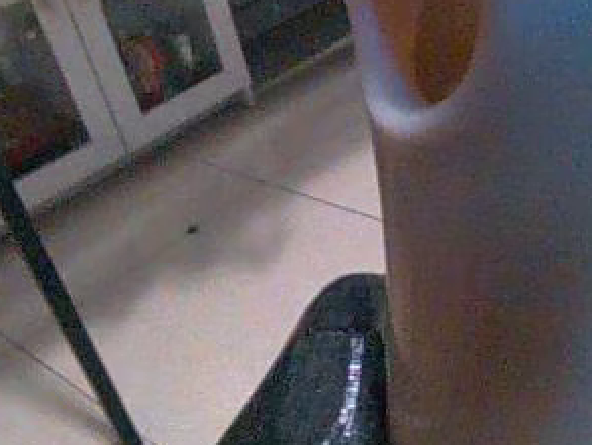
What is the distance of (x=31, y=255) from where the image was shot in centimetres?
89.2

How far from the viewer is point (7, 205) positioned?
87.3 centimetres

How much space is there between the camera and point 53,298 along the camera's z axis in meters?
0.92

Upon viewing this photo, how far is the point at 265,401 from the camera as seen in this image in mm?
67

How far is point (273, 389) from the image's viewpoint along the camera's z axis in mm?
68

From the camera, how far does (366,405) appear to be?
63 millimetres
